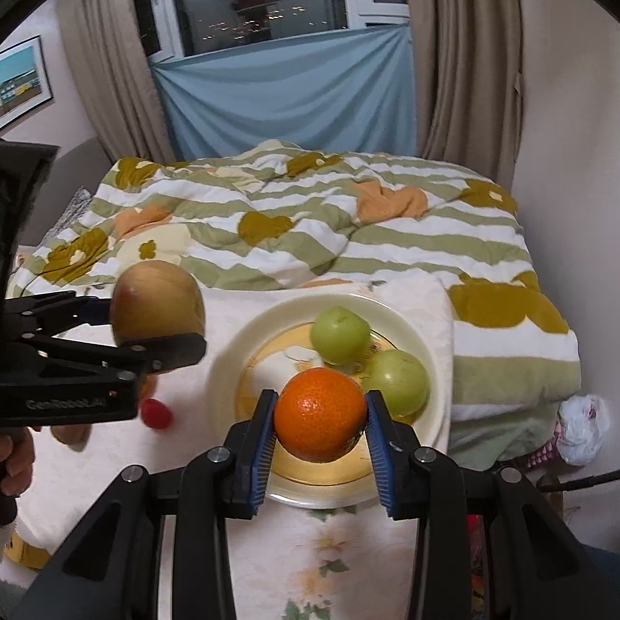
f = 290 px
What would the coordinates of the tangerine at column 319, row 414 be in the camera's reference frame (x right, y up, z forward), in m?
(0.000, -0.029, 0.096)

